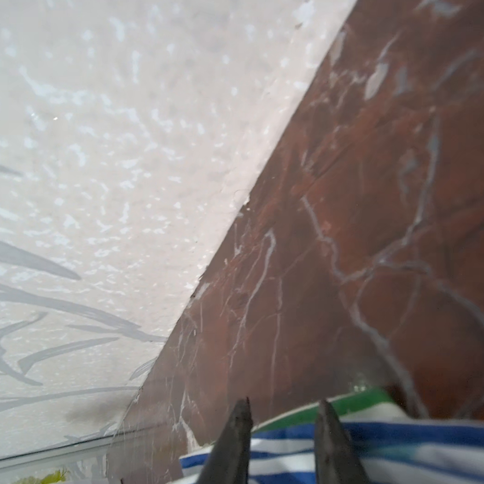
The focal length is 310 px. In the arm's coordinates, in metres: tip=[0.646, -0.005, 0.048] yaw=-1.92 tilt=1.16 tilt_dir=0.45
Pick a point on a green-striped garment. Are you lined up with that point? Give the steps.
Green-striped garment: at (353, 400)
Spot straight below the gripper: (350, 401)
Gap right in the image ≈ 0.007 m
Gap up in the image ≈ 0.002 m
Image right, in the arm's axes = (cos(yaw), sin(yaw)) = (cos(-1.92), sin(-1.92)) = (-0.342, -0.940)
Image up, in the arm's axes = (-sin(yaw), cos(yaw)) = (0.940, -0.342)
Move = gap right · image right + gap up · image up = 0.007 · (-0.342, -0.940) + 0.002 · (0.940, -0.342) = (-0.001, -0.007) m
Goal = tip + move = (0.646, -0.005) + (-0.001, -0.007) = (0.645, -0.012) m
Distance to move = √((-0.001)² + (-0.007)²) = 0.007 m
Lined up (within 0.02 m)? 0.007 < 0.02, so yes
